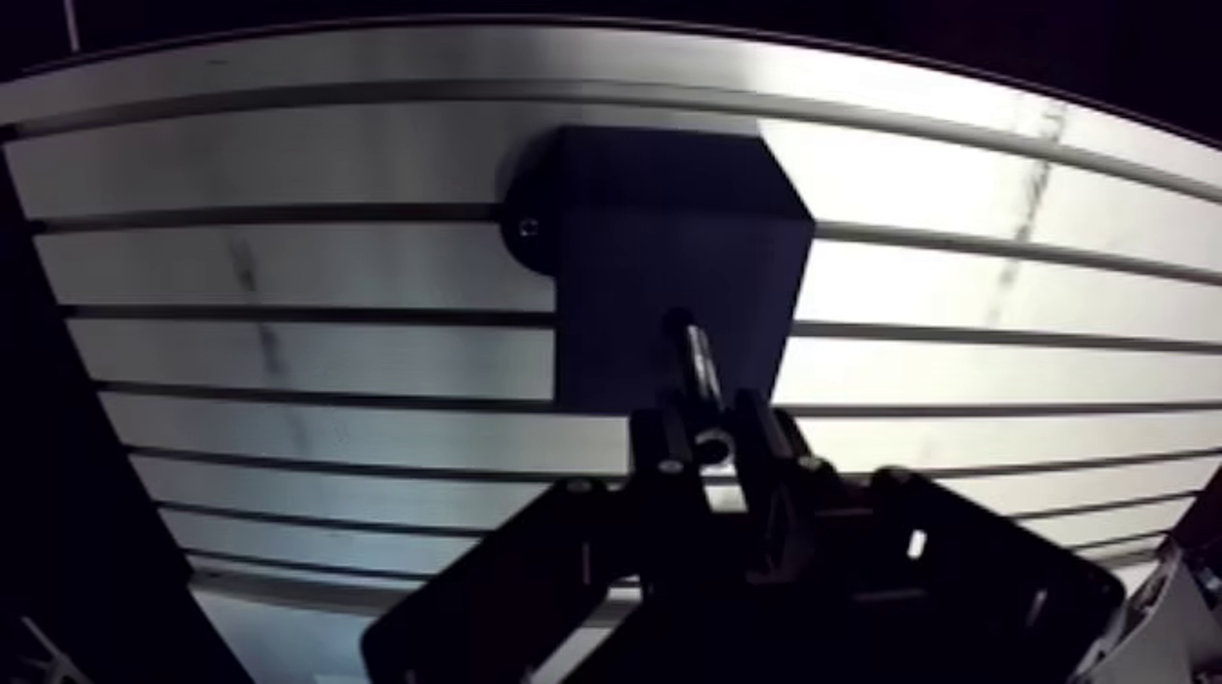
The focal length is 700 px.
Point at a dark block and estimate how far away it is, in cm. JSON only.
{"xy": [637, 239], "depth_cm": 19.4}
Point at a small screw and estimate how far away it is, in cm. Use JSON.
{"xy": [528, 231], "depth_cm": 25.6}
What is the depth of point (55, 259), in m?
0.268
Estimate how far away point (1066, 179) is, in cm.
25.0
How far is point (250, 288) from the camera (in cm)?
28.3
